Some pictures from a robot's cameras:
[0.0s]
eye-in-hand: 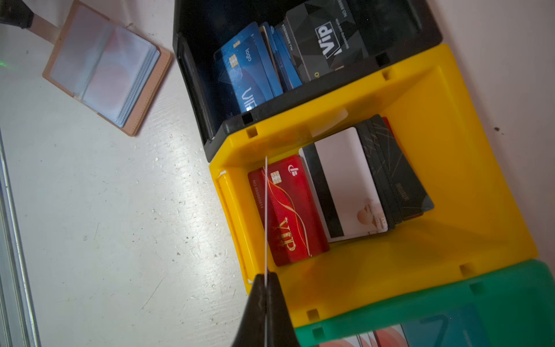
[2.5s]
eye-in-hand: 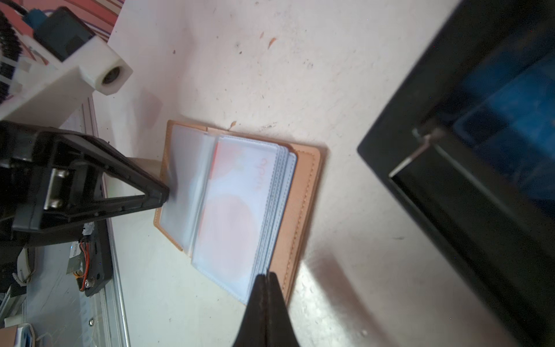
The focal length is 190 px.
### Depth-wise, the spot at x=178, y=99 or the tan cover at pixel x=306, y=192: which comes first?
The tan cover at pixel x=306, y=192.

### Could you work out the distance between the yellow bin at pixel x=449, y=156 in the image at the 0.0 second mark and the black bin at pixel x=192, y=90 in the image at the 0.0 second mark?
About 20.9 cm.

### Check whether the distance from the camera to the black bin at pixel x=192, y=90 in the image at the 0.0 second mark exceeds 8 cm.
Yes.

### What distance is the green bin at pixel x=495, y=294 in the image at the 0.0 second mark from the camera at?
About 10.3 cm.

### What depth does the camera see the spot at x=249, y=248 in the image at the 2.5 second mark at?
About 12.6 cm.

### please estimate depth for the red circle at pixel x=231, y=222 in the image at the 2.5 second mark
About 13.6 cm.

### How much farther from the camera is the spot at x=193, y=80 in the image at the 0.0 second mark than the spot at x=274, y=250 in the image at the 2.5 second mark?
6.0 cm.

